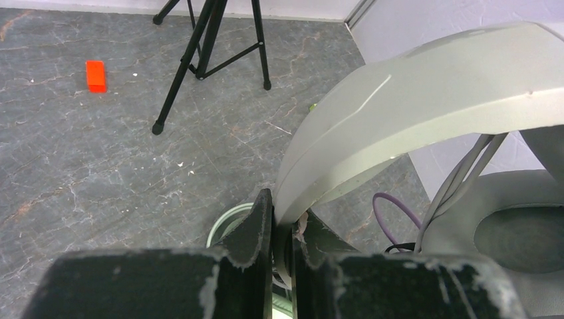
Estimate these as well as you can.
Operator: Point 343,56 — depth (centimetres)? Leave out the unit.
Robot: 84.1
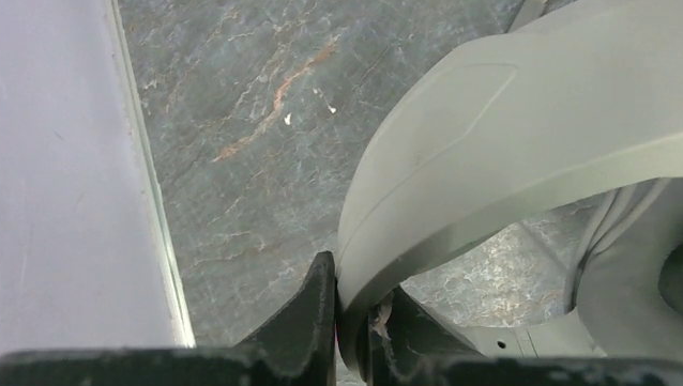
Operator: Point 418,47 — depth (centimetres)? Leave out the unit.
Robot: 37.5
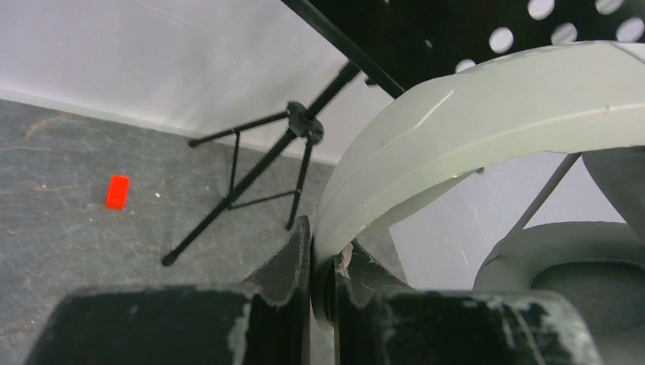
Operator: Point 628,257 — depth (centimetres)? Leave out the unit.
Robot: 16.4
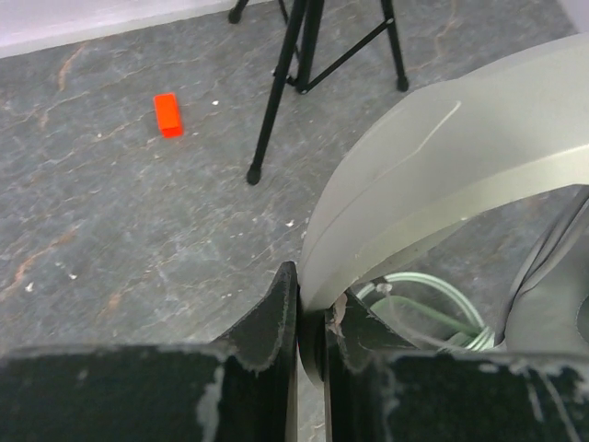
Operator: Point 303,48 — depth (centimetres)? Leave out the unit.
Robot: 48.9
